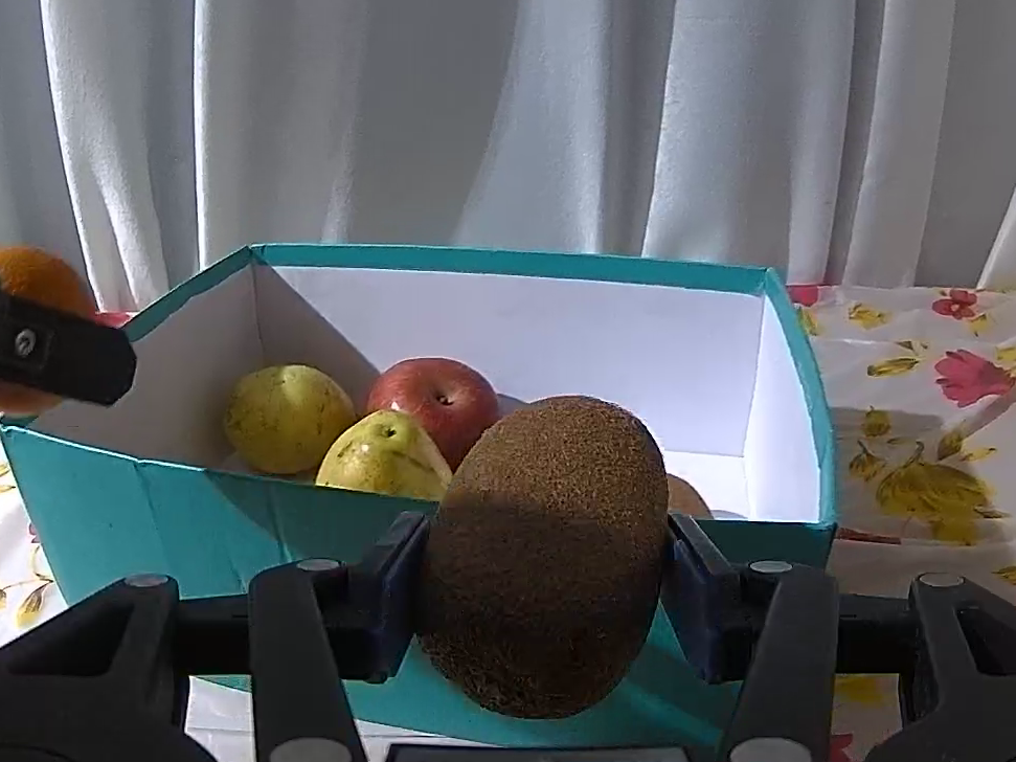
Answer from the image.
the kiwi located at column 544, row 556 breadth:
0.038 meters
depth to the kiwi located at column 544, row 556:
0.114 meters
